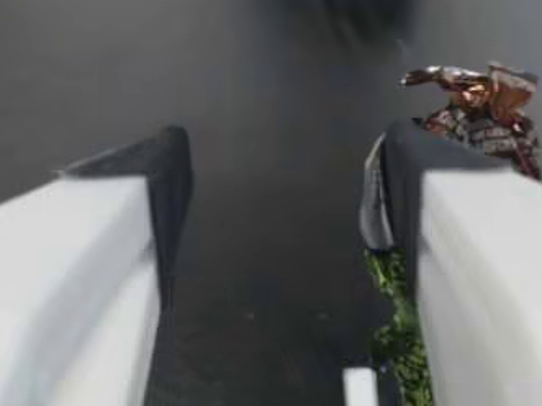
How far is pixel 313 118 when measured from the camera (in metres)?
0.446

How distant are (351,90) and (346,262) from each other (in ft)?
0.310

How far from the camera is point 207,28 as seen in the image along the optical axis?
494 mm

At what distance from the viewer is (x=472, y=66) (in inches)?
18.01

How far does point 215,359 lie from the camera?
371 millimetres

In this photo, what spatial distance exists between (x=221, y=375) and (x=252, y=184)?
90mm

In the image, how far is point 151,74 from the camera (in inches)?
18.73

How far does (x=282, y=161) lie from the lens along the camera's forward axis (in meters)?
0.432

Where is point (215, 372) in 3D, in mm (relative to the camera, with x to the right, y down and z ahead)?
(-19, 59, 368)

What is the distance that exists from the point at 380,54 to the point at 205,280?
0.466 feet

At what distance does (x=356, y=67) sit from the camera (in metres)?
0.465

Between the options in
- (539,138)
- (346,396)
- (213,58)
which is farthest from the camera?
(213,58)

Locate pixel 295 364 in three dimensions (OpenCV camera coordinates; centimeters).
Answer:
(0.9, 5.6, 36.7)

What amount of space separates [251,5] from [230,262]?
156 millimetres

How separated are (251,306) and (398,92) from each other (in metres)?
0.126

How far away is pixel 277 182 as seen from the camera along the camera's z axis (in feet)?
1.392

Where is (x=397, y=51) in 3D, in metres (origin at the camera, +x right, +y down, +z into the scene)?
(0.057, -0.068, 0.469)

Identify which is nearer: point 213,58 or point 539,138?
point 539,138

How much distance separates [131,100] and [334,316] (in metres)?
0.149

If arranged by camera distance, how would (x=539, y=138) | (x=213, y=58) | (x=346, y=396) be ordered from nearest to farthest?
(x=346, y=396)
(x=539, y=138)
(x=213, y=58)

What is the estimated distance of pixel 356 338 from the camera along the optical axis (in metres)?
0.372

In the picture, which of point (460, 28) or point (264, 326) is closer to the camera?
point (264, 326)

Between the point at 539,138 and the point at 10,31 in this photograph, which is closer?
the point at 539,138
